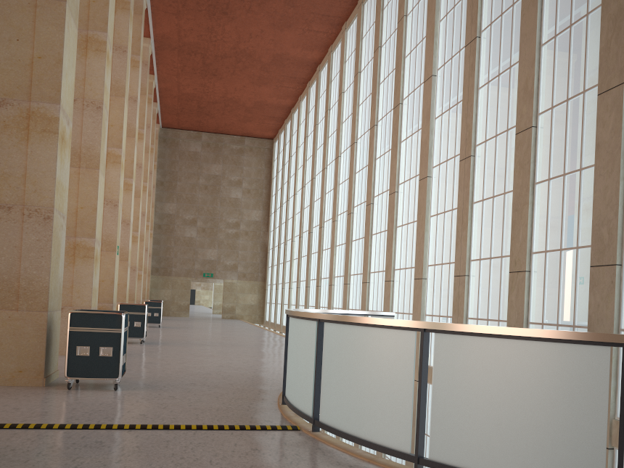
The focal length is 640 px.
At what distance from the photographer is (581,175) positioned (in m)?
13.7

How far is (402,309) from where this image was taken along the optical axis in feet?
78.5

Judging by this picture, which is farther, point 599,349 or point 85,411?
point 85,411

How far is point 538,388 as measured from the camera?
628 cm

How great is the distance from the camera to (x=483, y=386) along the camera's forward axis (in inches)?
262

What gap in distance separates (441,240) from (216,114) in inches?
1491

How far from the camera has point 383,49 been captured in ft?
95.5

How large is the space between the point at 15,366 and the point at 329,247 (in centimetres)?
2498

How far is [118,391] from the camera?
12392 millimetres

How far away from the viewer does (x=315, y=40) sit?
128ft

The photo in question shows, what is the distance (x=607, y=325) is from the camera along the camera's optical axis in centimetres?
1216

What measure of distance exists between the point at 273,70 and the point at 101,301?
78.3 feet

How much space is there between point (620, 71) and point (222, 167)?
5093cm

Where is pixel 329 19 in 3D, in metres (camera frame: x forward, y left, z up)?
(36.08, -0.98, 11.58)

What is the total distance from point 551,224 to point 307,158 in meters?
31.5

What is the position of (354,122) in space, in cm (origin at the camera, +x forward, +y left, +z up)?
(3257, -212, 550)

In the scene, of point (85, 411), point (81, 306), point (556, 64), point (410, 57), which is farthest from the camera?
point (410, 57)

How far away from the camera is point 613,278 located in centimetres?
1215

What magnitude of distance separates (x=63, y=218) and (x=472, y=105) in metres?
11.8

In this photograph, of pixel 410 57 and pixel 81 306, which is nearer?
pixel 81 306

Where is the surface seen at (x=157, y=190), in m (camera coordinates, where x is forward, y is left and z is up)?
(59.97, 14.16, 3.95)

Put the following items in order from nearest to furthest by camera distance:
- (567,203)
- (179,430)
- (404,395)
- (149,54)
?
(404,395)
(179,430)
(567,203)
(149,54)

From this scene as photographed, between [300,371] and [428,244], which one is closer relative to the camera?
[300,371]
